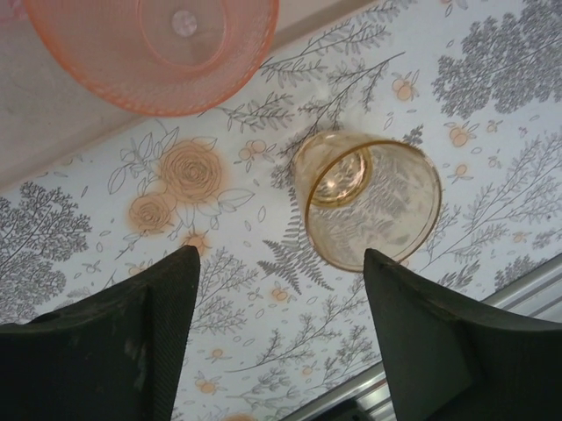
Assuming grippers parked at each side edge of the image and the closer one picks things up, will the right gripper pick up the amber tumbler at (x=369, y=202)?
yes
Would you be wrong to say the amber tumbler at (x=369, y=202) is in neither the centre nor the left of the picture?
no
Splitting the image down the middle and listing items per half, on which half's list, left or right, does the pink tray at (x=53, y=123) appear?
left
